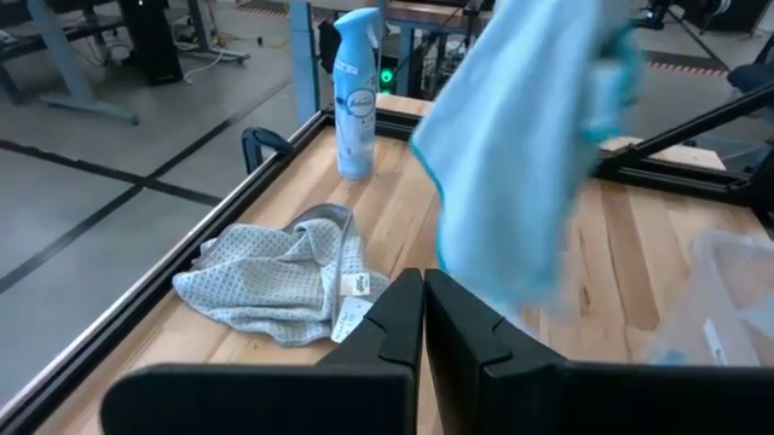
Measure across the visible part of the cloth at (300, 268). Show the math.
Physical size: about 18.5 cm
Edge pixels: (211, 318), (359, 237)
Apparent size = sqrt((359 - 211)^2 + (318 - 237)^2) = 169 px
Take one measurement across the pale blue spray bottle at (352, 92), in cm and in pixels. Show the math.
Physical size: about 5.8 cm
Edge pixels: (333, 92), (375, 93)
Apparent size = sqrt((375 - 333)^2 + (93 - 92)^2) = 42 px
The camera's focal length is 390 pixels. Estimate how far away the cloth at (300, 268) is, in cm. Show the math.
Distance from the camera = focal length * physical size / apparent size = 390 * 18.5 / 169 = 42.7 cm
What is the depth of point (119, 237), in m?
1.726
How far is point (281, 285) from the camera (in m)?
0.437
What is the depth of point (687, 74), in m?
3.476
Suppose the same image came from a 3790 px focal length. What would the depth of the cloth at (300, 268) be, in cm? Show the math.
Distance from the camera = focal length * physical size / apparent size = 3790 * 18.5 / 169 = 414.9 cm
